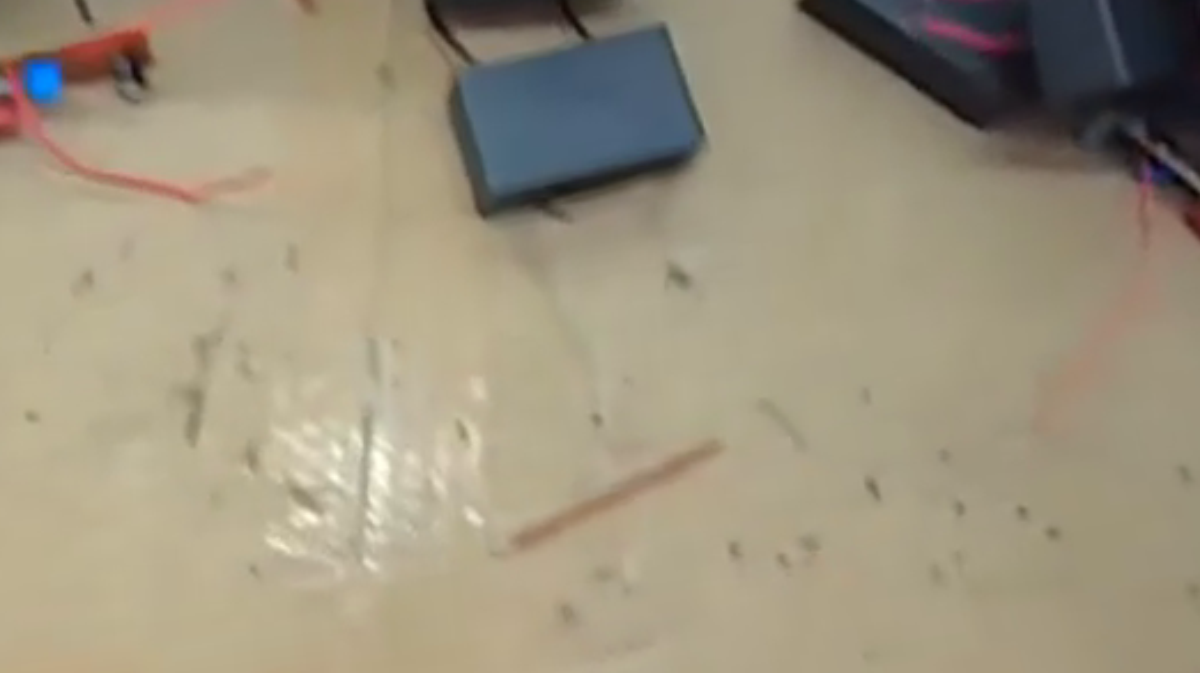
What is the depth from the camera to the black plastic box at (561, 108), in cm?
31.2
